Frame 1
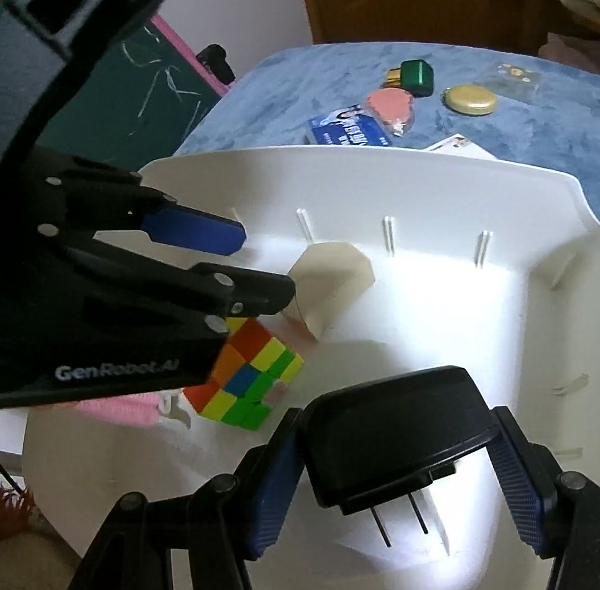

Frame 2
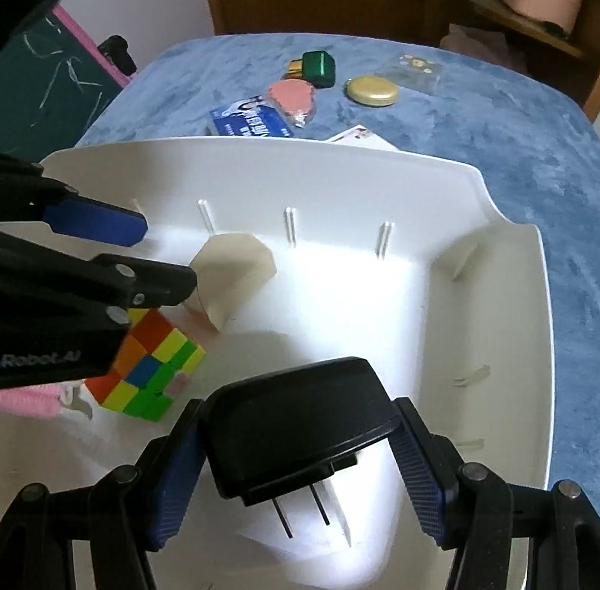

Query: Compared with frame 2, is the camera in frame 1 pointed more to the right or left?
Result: Left.
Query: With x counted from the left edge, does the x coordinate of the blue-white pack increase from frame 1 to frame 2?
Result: No.
